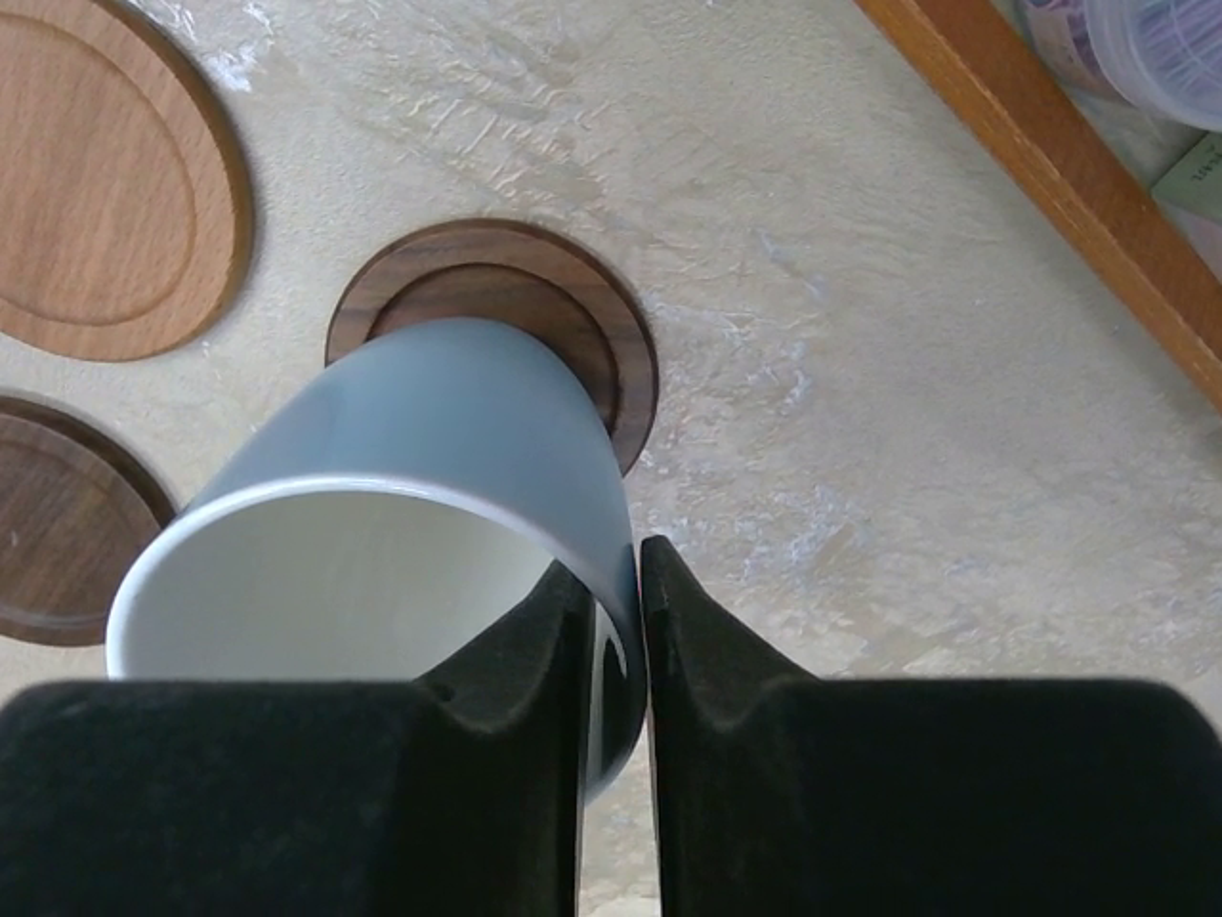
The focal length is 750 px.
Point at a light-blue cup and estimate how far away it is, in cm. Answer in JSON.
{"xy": [413, 491], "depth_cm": 9.9}
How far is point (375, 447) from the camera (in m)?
0.105
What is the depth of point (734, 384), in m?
0.210
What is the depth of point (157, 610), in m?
0.118
